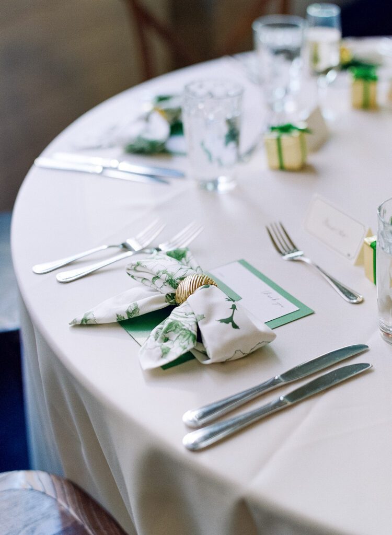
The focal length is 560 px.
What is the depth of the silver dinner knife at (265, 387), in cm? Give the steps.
Edges: (184, 423), (367, 346)
Real span across the line of sight ≈ 22.0 cm
Span in pixels = √((367 − 184)² + (423 − 346)²) = 199 px
Depth = focal length × real span / span in pixels = 560 × 22.0 / 199 = 61.9 cm
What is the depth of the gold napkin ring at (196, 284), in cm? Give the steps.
Edges: (175, 300), (213, 280)
Real span across the line of sight ≈ 5.7 cm
Span in pixels = √((213 − 175)² + (300 − 280)²) = 43 px
Depth = focal length × real span / span in pixels = 560 × 5.7 / 43 = 74.2 cm
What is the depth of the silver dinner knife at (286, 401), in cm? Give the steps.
Edges: (184, 447), (371, 365)
Real span across the line of sight ≈ 21.8 cm
Span in pixels = √((371 − 184)² + (447 − 365)²) = 204 px
Depth = focal length × real span / span in pixels = 560 × 21.8 / 204 = 59.8 cm
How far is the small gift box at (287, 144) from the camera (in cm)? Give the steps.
Edges: (287, 123), (287, 171)
Real span across the line of sight ≈ 10.0 cm
Span in pixels = 171 − 123 = 48 px
Depth = focal length × real span / span in pixels = 560 × 10.0 / 48 = 116.7 cm
